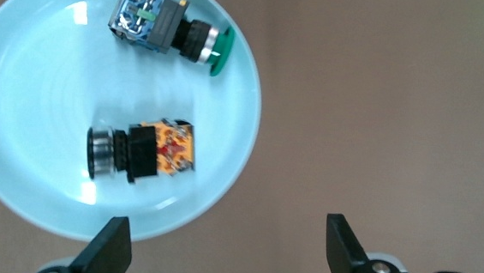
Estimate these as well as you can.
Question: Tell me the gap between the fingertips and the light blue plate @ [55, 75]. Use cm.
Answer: 15.2 cm.

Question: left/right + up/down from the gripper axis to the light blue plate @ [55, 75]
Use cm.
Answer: 12.0 cm to the left; 7.1 cm up.

